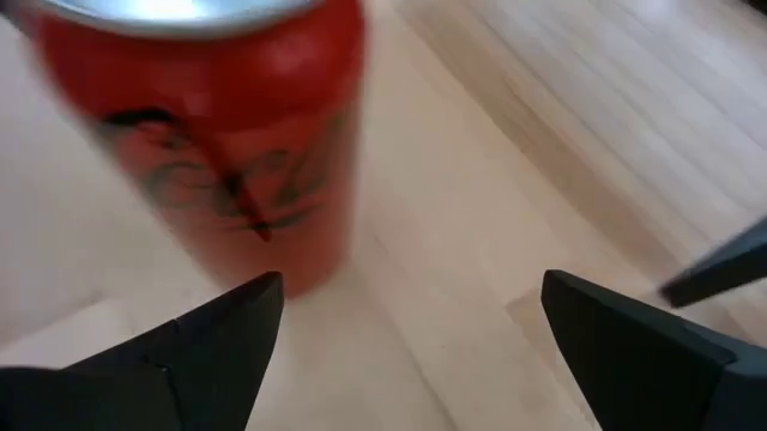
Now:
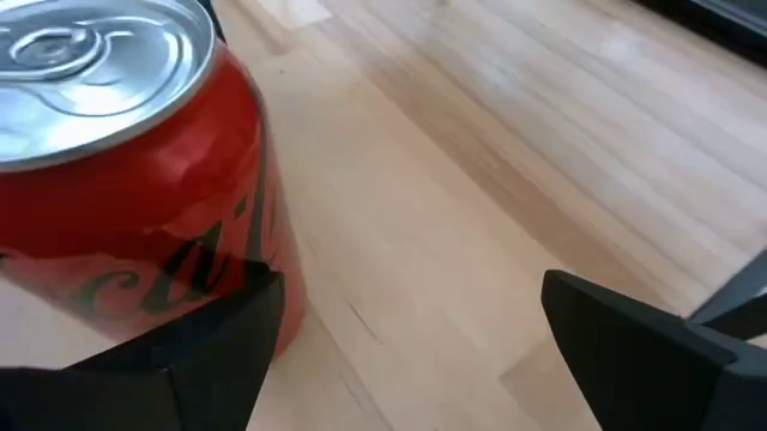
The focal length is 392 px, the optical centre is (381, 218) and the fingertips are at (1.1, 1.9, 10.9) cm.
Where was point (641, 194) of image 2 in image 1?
[661, 153]
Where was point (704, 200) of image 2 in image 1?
[720, 163]
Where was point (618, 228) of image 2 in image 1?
[635, 182]
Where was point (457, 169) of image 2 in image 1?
[483, 114]
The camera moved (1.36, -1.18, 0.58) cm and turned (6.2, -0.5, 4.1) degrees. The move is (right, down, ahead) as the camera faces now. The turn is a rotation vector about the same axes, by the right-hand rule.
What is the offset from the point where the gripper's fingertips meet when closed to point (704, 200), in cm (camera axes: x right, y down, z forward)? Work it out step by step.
In image 1: (720, 163)
Lens distortion: small
Without the rotation = (720, 163) rotated by (-6.2, 0.5, -4.1) degrees = (718, 181)
Parallax in y = 181 - 200 = -19 px
Pixels from centre = 181 - 218 = -37 px
Depth = (focal length * move down - pixels from centre * move ahead) / parallax = (392 * (-1.18) - (-37) * 0.58) / (-19) = (-462.56 - (-21.46)) / (-19) = -441.1 / (-19) = 23.2 cm
Right of the camera ~ 19.3 cm
Down from the camera ~ -1.1 cm
From the fingertips = (right, down, depth) - fingertips = (19.3, -1.1, 23.2) - (1.1, 1.9, 10.9) = (18.2, -3.0, 12.3) cm
If I closed now, would that point be between the fingertips? no
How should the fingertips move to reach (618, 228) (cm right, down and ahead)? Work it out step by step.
In image 1: (635, 182)
Lens distortion: small
Without the rotation = (635, 182) rotated by (-6.2, 0.5, -4.1) degrees = (636, 206)
Parallax in y = 206 - 228 = -22 px
Pixels from centre = 206 - 218 = -12 px
Depth = (focal length * move down - pixels from centre * move ahead) / parallax = (392 * (-1.18) - (-12) * 0.58) / (-22) = (-462.56 - (-6.96)) / (-22) = -455.6 / (-22) = 20.7 cm
Right of the camera ~ 12.7 cm
Down from the camera ~ 0.5 cm
From the fingertips = (right, down, depth) - fingertips = (12.7, 0.5, 20.7) - (1.1, 1.9, 10.9) = (11.6, -1.4, 9.8) cm
If I closed now, would that point be between the fingertips? no
